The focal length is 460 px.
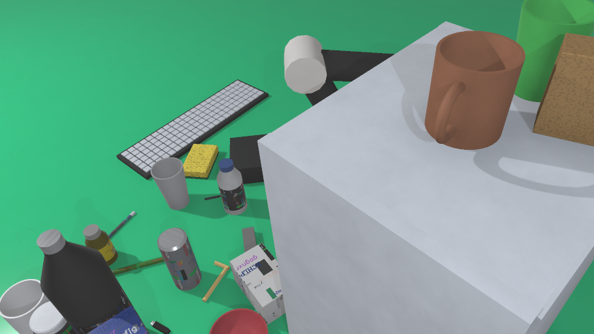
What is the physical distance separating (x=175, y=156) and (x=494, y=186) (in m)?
0.897

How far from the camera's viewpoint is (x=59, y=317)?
734 mm

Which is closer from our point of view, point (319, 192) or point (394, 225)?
point (394, 225)

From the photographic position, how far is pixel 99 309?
2.174 feet

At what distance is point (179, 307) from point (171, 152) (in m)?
0.436

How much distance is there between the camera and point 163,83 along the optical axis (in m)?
1.438

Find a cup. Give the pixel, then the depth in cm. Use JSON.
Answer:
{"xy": [547, 39], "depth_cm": 43.2}

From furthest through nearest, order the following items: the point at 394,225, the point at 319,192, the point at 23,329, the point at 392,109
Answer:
the point at 23,329 > the point at 392,109 > the point at 319,192 > the point at 394,225

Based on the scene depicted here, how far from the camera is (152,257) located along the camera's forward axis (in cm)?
95.0

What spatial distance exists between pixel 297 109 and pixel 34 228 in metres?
0.713

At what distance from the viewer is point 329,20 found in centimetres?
167.5

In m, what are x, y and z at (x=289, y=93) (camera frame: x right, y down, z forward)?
(-0.022, -0.216, 1.350)

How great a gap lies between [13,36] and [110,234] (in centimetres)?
120.7

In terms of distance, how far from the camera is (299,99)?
1327mm

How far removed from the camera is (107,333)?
611mm

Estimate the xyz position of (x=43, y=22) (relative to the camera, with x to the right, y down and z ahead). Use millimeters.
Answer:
(-1010, -577, 1826)

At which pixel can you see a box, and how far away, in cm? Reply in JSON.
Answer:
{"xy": [260, 281], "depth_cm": 81.7}

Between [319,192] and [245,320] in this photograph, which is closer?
[319,192]

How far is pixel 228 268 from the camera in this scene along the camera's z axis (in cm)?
91.3

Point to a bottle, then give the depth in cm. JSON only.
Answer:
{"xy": [231, 187], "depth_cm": 96.1}
